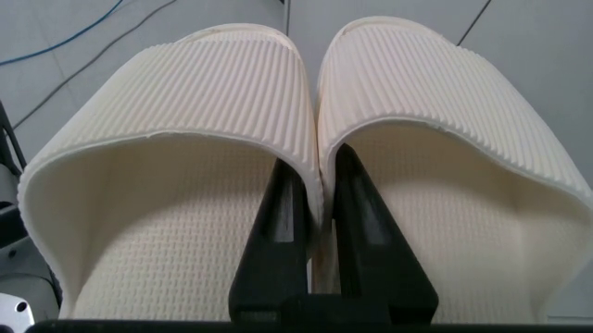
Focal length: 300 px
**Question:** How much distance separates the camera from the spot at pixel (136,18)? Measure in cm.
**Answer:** Approx. 95.2 cm.

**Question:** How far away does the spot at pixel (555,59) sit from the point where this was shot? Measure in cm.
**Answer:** Approx. 22.7 cm.

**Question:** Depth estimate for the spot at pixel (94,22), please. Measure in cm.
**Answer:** Approx. 95.0 cm.

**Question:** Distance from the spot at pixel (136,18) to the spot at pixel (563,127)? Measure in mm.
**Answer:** Approx. 1103 mm.

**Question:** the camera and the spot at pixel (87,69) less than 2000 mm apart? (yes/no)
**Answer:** Yes.

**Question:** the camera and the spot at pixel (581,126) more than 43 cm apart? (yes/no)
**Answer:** No.

